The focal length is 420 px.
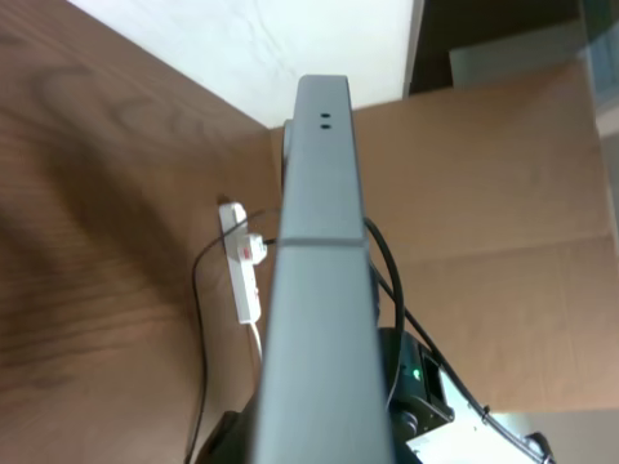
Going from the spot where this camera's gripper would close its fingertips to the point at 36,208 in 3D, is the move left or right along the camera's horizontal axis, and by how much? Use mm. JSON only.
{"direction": "left", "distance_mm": 221}

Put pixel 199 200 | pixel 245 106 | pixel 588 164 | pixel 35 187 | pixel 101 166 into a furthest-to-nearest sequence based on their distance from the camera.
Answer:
pixel 588 164
pixel 245 106
pixel 199 200
pixel 101 166
pixel 35 187

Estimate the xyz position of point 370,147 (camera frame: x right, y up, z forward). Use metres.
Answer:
(0.155, 0.214, 1.063)

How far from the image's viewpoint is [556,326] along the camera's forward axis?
1006 mm

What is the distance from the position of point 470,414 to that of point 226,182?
1.792 ft

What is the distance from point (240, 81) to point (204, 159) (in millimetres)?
160

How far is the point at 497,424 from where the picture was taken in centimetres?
39.8

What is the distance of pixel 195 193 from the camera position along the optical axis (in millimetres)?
632

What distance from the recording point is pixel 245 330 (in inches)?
29.13

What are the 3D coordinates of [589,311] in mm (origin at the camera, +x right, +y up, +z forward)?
(664, -188, 983)

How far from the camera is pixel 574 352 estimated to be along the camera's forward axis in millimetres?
1000

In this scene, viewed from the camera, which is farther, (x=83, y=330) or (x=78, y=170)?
(x=78, y=170)

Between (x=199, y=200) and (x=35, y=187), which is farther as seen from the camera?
(x=199, y=200)

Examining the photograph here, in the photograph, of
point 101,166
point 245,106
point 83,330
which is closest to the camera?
point 83,330

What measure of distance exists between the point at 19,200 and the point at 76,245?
0.065m

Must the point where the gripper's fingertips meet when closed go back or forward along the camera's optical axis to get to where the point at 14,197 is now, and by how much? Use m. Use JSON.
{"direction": "forward", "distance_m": 0.225}

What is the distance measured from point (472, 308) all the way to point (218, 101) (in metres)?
0.773

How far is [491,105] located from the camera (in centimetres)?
98.7

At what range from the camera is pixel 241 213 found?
2.389 feet

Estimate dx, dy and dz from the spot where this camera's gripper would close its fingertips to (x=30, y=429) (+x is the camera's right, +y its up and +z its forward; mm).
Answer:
(-202, -110, 207)

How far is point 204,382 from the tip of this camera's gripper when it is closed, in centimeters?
51.9

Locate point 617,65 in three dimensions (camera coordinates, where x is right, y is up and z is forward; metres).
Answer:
(2.015, 1.094, 2.715)

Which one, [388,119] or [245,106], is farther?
[388,119]

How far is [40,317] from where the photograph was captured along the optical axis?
327 mm

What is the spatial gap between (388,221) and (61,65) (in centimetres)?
82.0

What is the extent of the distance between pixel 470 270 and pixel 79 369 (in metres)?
0.909

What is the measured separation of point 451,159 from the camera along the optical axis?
102.2cm
